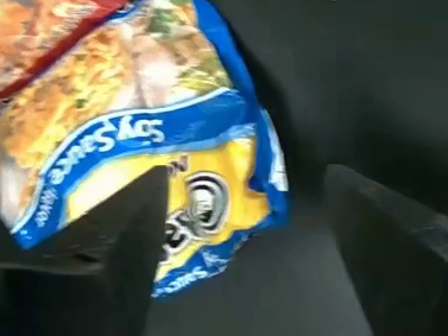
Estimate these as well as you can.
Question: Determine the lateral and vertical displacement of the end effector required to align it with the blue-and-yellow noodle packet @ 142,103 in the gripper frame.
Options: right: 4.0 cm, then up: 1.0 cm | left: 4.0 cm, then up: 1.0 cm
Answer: left: 4.0 cm, then up: 1.0 cm

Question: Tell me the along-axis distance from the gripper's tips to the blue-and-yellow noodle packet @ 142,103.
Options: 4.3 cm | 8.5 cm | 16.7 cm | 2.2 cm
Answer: 4.3 cm

